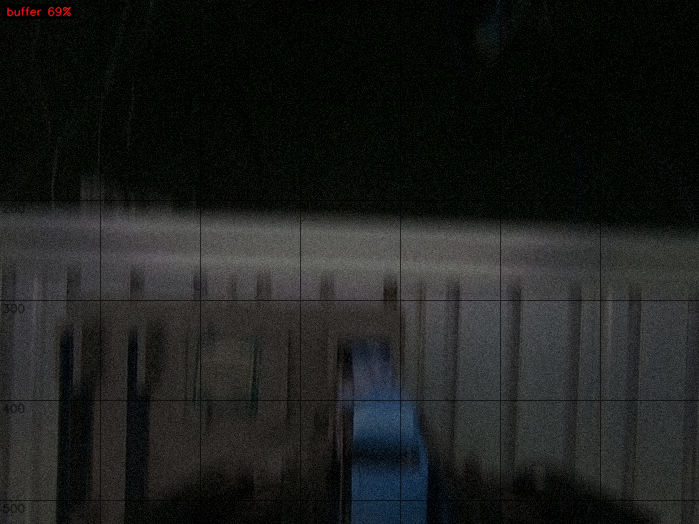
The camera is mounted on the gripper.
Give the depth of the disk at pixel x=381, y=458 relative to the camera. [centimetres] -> about 12cm
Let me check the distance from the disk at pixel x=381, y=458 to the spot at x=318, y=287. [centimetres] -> about 16cm
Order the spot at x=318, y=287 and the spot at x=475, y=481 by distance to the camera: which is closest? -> the spot at x=475, y=481
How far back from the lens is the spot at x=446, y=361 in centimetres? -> about 27cm
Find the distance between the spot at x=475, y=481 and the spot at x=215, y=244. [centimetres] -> about 21cm
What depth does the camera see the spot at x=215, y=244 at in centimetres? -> about 27cm
